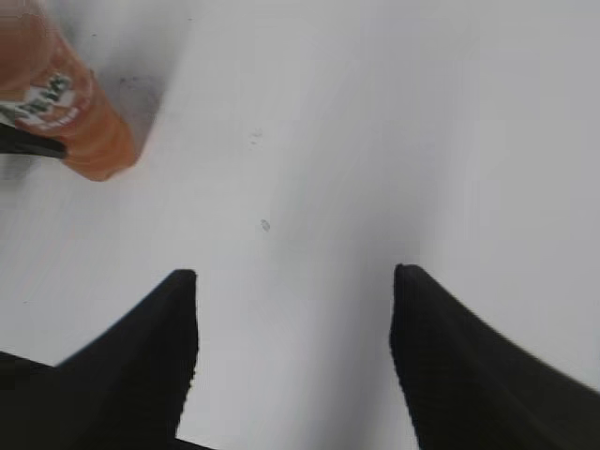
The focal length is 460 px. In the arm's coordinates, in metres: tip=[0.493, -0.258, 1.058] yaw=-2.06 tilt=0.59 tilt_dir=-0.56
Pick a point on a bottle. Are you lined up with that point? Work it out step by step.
Bottle: pixel (66, 109)
Spot straight below the gripper: (275, 288)
Error right in the image ≈ -0.135 m
Error up in the image ≈ 0.116 m
Image right, in the arm's axes = (cos(yaw), sin(yaw)) = (cos(-2.06), sin(-2.06)) = (-0.470, -0.883)
Image up, in the arm's axes = (-sin(yaw), cos(yaw)) = (0.883, -0.470)
Move = error right × image right + error up × image up = -0.135 × (-0.470, -0.883) + 0.116 × (0.883, -0.470) = (0.166, 0.065) m
Target = tip + move = (0.493, -0.258) + (0.166, 0.065) = (0.659, -0.193) m
Distance to move = √(0.166² + 0.065²) = 0.178 m
Lined up (within 0.02 m)? 0.178 ≥ 0.02, so no
